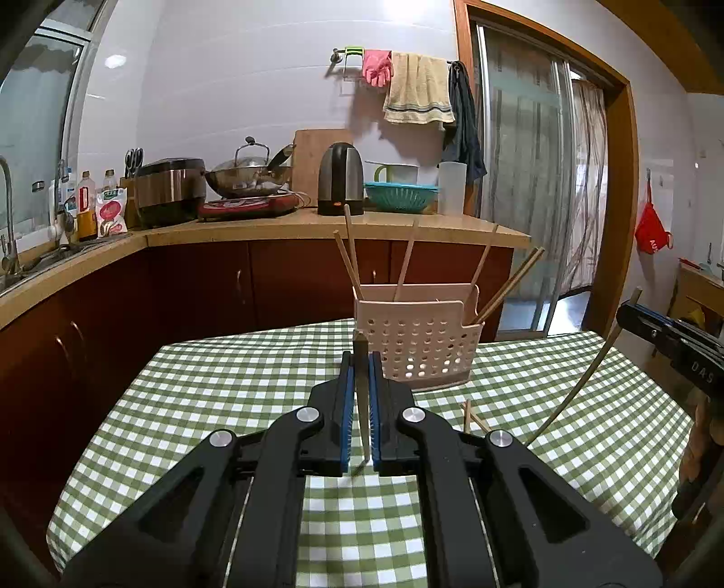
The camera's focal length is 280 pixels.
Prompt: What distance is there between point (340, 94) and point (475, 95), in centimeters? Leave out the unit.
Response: 63.7

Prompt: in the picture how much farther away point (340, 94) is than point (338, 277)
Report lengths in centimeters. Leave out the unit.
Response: 28.6

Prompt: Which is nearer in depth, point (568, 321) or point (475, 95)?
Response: point (475, 95)

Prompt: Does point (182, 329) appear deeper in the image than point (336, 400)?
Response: Yes.

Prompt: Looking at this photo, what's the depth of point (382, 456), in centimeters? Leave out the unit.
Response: 6.2

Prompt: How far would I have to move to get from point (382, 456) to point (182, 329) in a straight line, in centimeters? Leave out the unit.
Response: 90.2

